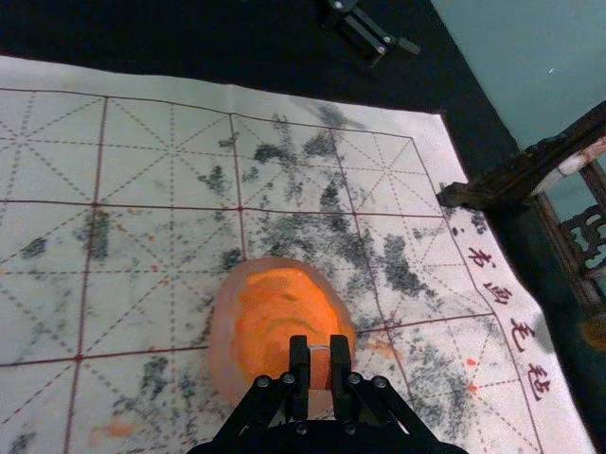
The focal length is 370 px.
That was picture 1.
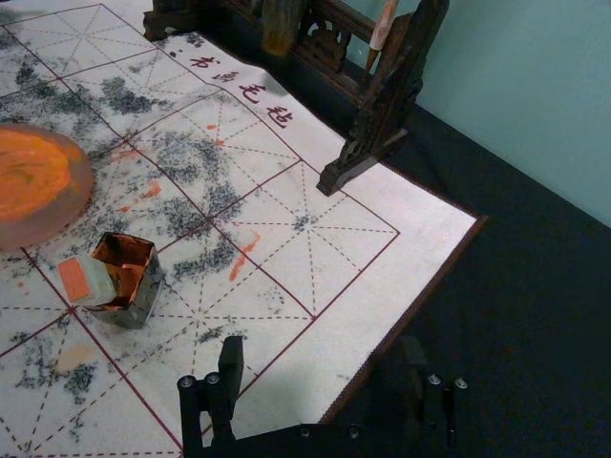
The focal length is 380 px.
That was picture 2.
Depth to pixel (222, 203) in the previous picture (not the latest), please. about 281 mm
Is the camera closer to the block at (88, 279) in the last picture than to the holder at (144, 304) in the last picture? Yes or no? yes
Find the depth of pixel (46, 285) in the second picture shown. about 215 mm
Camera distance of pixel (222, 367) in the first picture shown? about 211 mm
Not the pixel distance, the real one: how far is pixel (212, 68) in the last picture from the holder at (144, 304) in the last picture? about 255 mm
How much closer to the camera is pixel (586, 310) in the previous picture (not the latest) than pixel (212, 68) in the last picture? 102 mm
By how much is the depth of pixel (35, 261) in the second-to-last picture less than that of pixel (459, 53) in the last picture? 121 mm
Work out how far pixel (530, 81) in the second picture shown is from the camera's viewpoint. about 313 mm
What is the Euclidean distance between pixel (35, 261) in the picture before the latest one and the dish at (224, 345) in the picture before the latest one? about 123 mm
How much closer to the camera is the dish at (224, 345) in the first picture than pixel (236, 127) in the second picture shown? 98 mm
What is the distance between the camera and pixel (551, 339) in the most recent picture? about 248 mm
